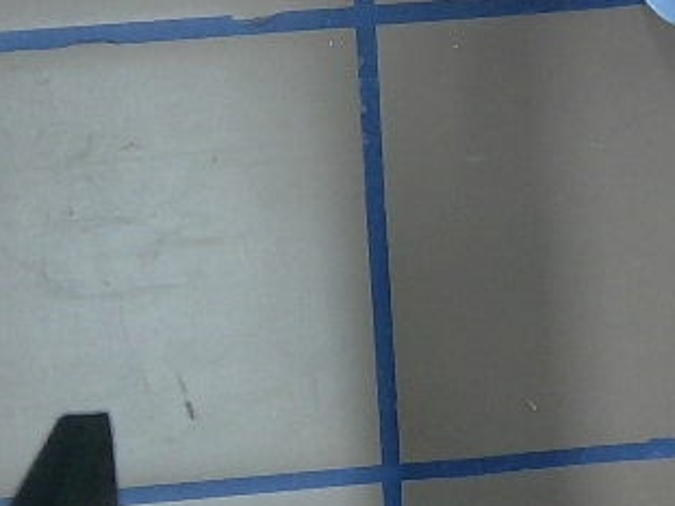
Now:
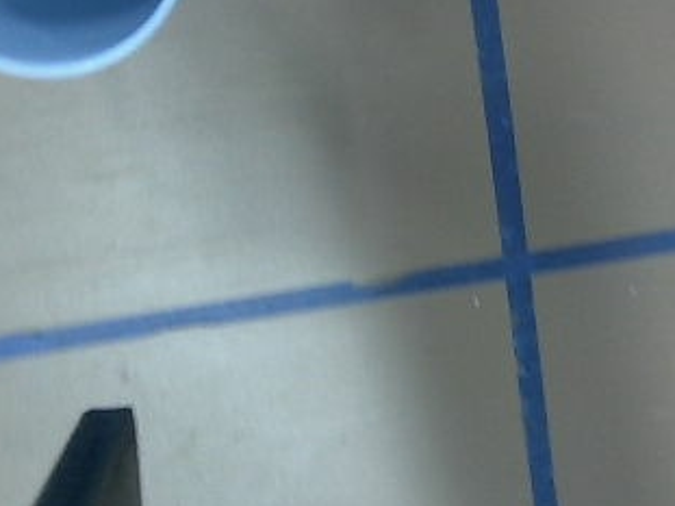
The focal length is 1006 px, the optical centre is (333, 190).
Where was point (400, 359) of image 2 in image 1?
[267, 88]
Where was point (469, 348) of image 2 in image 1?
[324, 84]
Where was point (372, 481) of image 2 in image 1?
[237, 192]
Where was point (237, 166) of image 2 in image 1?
out of view
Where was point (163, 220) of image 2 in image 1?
out of view
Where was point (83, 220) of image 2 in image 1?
out of view
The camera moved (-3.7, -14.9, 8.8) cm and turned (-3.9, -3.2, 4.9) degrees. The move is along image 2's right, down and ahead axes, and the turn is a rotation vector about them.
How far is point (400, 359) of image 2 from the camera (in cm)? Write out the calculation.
Same point in image 1: (267, 88)
Lens distortion: small
With the camera's turn undone = (267, 88) rotated by (3.9, 3.2, -4.9) degrees = (311, 22)
Disparity in y = 22 - 359 = -337 px
Pixels from centre = 22 - 190 = -168 px
Depth = (focal length * move down - pixels from centre * move ahead) / disparity = (1006 * (-14.9) - (-168) * 8.8) / (-337) = (-14989.4 - (-1478.4)) / (-337) = -13511 / (-337) = 40.1 cm
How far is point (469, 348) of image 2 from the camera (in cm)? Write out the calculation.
Same point in image 1: (324, 84)
Lens distortion: small
With the camera's turn undone = (324, 84) rotated by (3.9, 3.2, -4.9) degrees = (368, 13)
Disparity in y = 13 - 348 = -335 px
Pixels from centre = 13 - 190 = -177 px
Depth = (focal length * move down - pixels from centre * move ahead) / disparity = (1006 * (-14.9) - (-177) * 8.8) / (-335) = (-14989.4 - (-1557.6)) / (-335) = -13431.8 / (-335) = 40.1 cm
